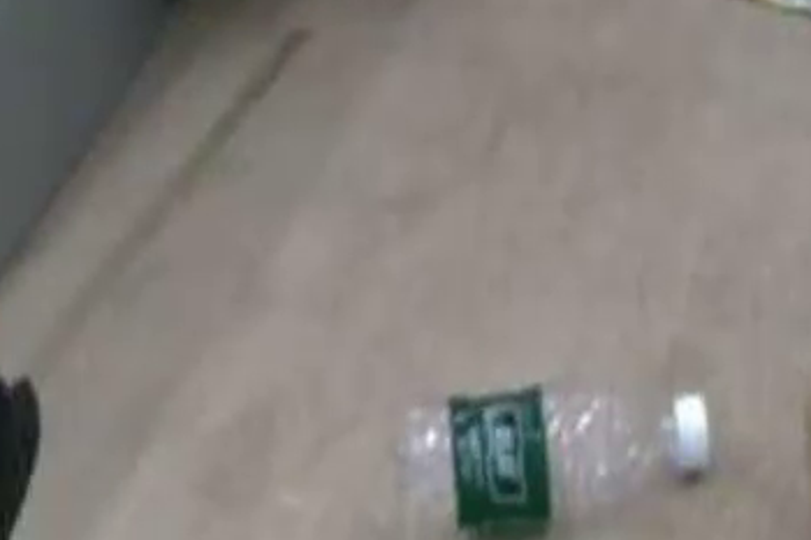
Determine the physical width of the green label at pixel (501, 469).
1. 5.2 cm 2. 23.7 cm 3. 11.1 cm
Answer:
1. 5.2 cm
